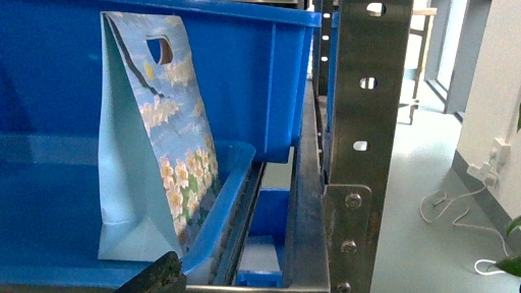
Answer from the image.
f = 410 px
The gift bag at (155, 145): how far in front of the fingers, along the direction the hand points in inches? Looks like 5.7 inches.
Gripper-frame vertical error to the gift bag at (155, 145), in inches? It's 1.5 inches down.
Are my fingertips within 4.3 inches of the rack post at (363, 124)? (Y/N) N.
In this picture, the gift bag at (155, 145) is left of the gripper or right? Left for the gift bag at (155, 145).
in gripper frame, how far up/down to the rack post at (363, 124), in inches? Move 1.9 inches down.
